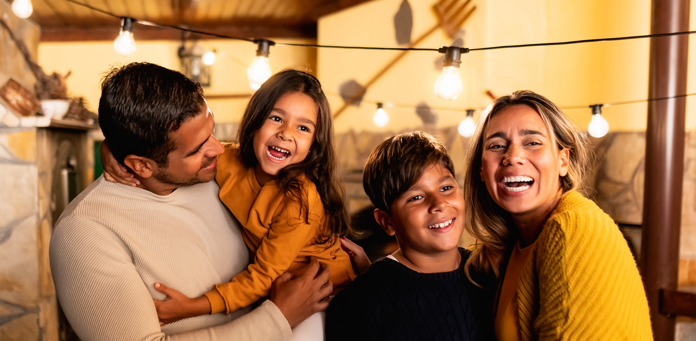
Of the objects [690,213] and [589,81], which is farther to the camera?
[589,81]

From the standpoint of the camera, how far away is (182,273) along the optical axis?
1.24 metres

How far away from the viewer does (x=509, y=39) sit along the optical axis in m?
3.67

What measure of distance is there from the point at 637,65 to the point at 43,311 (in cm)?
471

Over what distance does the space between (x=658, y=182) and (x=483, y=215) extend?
1.75 meters

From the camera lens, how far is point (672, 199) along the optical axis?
262cm

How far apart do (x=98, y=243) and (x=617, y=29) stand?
3648mm

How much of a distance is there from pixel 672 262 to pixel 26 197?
4323 millimetres

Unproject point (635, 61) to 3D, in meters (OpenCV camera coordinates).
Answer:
(2.08, -0.79, 3.22)

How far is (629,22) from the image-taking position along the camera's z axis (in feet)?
10.6

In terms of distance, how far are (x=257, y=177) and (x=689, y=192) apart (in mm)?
2906

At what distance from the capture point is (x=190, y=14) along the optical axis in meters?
4.06

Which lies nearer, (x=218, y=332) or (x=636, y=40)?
(x=218, y=332)

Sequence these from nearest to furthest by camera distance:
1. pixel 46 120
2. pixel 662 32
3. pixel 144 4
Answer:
pixel 662 32 → pixel 46 120 → pixel 144 4

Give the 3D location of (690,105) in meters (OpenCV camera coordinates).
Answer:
(2.24, -0.42, 2.91)

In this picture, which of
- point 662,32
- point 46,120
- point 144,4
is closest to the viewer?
point 662,32

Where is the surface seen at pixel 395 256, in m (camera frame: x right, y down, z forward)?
(0.15, 0.28, 1.45)

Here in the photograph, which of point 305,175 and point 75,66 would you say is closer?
point 305,175

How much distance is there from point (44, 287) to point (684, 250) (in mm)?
4514

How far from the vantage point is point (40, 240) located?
3.27 meters

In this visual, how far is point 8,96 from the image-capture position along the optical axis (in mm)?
3115

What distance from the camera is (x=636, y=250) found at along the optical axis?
312cm

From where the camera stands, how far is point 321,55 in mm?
4188
